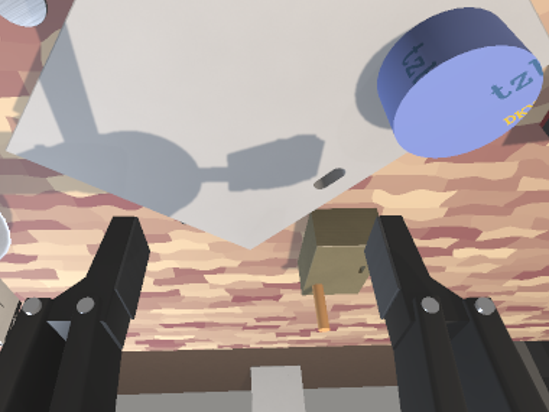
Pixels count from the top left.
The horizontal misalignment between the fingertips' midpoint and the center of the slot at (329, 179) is 0.057 m.
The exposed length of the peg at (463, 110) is 0.025 m.
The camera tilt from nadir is 53°.
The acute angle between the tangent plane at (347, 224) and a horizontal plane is 90°.
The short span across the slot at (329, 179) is 0.008 m.
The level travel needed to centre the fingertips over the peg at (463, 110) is 0.082 m.
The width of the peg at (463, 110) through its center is 0.050 m.
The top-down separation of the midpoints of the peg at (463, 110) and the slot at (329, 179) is 0.074 m.
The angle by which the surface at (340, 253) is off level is 1°.
